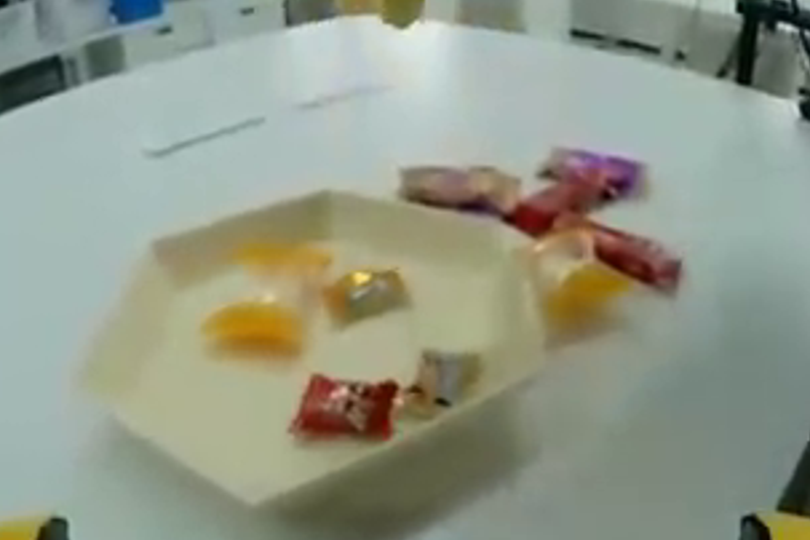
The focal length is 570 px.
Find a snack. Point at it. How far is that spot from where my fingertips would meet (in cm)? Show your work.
Where the fingertips would meet: pixel (390, 498), depth ≈ 12.4 cm
Snack: pixel (338, 410), depth ≈ 21.7 cm
Ahead = object depth - fingertip depth = 21.7 - 12.4 = 9.3 cm
Right of the fingertips ≈ -2.2 cm
Down from the fingertips ≈ 0.0 cm
Distance = √(ahead² + right² + down²) = √(9.3² + (-2.2)² + 0.0²) = 9.6 cm
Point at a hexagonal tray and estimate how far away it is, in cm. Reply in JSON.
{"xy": [217, 410], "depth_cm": 23.2}
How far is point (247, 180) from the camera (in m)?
0.461
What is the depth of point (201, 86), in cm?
77.5
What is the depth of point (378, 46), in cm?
93.9
